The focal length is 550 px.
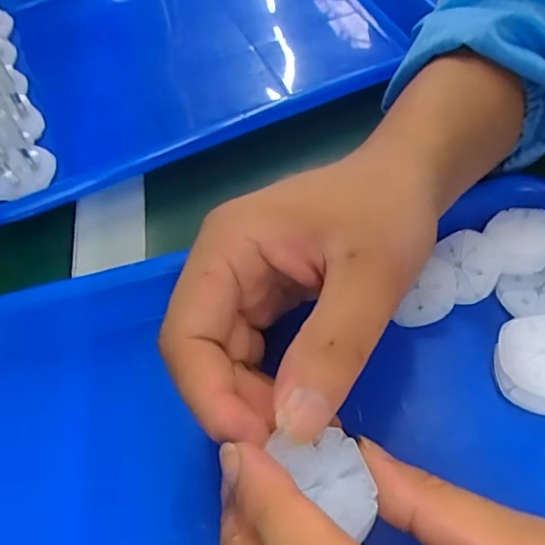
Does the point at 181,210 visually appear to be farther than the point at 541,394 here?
Yes

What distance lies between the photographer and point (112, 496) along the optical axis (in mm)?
244

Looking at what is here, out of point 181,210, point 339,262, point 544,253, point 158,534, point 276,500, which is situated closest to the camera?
point 276,500

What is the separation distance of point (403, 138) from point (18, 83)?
0.905 feet

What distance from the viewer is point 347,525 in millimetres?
164

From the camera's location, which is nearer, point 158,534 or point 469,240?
point 158,534

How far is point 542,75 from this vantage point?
24.9cm

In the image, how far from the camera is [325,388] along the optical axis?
163 millimetres

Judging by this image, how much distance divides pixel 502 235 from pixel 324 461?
15.9 centimetres

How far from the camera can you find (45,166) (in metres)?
0.330

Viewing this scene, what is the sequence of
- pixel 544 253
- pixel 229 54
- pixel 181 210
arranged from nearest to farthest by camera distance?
pixel 544 253, pixel 181 210, pixel 229 54

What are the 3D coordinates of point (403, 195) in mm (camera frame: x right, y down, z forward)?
(49, -29, 200)

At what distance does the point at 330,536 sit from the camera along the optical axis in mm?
135

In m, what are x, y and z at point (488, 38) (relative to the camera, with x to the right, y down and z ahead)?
(0.101, -0.110, 0.244)

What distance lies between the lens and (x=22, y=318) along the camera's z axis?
265mm

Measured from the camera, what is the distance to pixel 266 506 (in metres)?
0.143

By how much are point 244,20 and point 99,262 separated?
217 millimetres

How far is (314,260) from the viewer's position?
0.627ft

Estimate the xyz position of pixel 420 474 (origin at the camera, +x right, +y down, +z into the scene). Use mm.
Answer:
(46, 63, 172)

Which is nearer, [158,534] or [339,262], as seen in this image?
[339,262]

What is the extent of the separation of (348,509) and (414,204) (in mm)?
105

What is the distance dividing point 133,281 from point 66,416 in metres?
0.067

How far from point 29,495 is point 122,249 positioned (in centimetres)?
13.1
